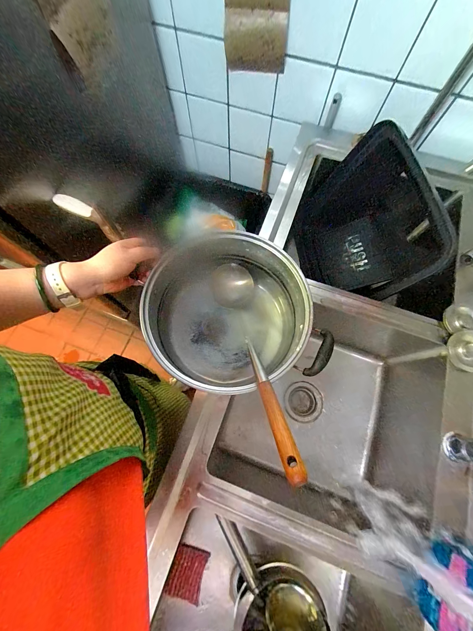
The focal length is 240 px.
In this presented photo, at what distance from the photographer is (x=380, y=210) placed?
2.392 feet

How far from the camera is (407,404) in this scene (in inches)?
25.67

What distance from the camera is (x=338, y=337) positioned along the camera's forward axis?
69.3 cm

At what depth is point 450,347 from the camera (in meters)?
0.52

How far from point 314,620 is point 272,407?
54.8cm

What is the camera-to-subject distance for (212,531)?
623 millimetres

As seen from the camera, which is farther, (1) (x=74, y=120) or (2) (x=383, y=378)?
(2) (x=383, y=378)

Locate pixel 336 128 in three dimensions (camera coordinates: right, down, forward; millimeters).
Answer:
(301, -564, 731)

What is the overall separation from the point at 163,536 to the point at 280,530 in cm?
20.1

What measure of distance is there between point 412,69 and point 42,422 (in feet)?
3.33

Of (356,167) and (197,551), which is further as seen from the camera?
(356,167)

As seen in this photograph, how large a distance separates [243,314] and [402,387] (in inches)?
20.48

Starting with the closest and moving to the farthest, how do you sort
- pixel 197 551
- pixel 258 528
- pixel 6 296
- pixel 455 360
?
pixel 6 296, pixel 258 528, pixel 455 360, pixel 197 551

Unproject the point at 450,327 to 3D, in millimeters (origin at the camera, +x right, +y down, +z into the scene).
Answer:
(468, 27, 532)

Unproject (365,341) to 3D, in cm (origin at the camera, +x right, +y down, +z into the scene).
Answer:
(36.0, 7.4, 67.9)

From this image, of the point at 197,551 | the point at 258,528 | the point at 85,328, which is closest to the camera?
the point at 258,528

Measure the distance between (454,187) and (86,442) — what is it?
96.9cm

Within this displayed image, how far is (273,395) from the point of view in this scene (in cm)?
32.2

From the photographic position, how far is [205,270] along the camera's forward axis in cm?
50.8

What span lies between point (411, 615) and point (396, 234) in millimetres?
913

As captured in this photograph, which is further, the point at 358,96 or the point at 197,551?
the point at 358,96

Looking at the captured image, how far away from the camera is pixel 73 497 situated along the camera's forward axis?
18.2cm

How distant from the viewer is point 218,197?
0.99 meters
